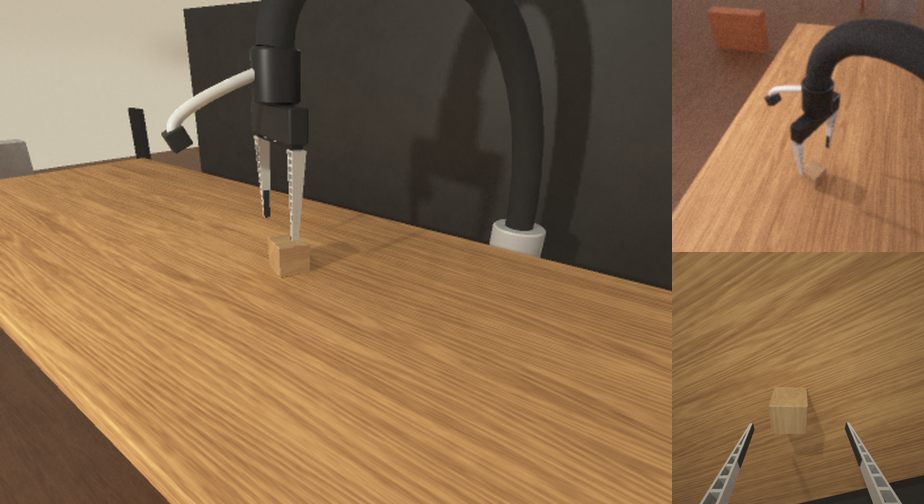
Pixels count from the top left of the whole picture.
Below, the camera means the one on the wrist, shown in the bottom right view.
Comparing how far the cube at column 788, row 410 and the surface at column 758, row 465 are from the camera, the farther is the surface at column 758, row 465.
Of the surface at column 778, row 438 and the surface at column 808, row 312, the more remote from the camera is the surface at column 778, row 438.
The camera sees the surface at column 889, row 471 at a depth of 0.29 m.
Of the two, the surface at column 798, row 288 and the surface at column 723, row 443, the one nearest the camera is the surface at column 798, row 288.
